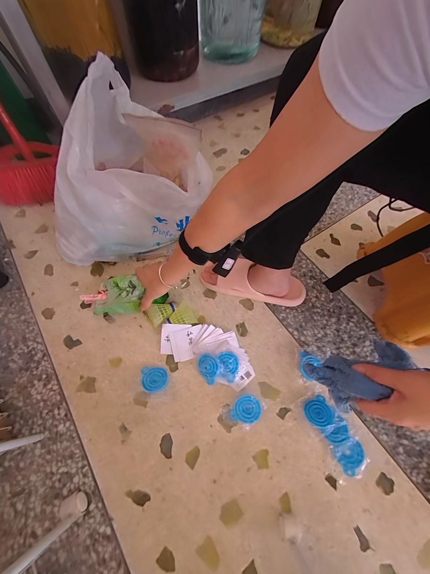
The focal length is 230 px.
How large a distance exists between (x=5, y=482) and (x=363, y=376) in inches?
25.90

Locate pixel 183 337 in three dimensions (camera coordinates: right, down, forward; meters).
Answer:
(-0.075, 0.120, 0.540)

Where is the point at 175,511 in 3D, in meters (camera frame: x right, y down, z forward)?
(-0.073, 0.412, 0.418)

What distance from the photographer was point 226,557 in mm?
394

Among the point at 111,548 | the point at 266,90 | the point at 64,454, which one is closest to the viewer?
the point at 111,548

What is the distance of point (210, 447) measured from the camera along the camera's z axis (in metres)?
0.460

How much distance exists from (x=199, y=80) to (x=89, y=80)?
577 millimetres

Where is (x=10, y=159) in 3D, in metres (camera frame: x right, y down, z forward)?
(-0.564, -0.351, 0.629)

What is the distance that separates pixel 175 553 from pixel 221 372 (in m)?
0.305

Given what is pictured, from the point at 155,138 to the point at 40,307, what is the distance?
1.787 feet

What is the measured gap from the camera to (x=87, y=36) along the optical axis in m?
0.638

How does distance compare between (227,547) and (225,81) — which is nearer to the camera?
(227,547)

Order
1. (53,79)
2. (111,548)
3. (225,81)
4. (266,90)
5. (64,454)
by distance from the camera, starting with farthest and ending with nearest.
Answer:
1. (266,90)
2. (225,81)
3. (53,79)
4. (64,454)
5. (111,548)

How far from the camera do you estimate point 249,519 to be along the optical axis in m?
0.416

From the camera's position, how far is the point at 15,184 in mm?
643

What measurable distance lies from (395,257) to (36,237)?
0.872 m

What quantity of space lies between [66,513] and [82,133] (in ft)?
2.404

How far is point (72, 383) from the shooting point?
1.653 ft

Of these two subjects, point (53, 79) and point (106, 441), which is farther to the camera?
point (53, 79)

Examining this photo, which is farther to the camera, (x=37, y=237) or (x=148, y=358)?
(x=37, y=237)

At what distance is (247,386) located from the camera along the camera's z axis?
503 mm

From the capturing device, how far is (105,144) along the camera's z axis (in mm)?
642

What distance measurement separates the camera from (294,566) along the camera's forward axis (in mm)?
387
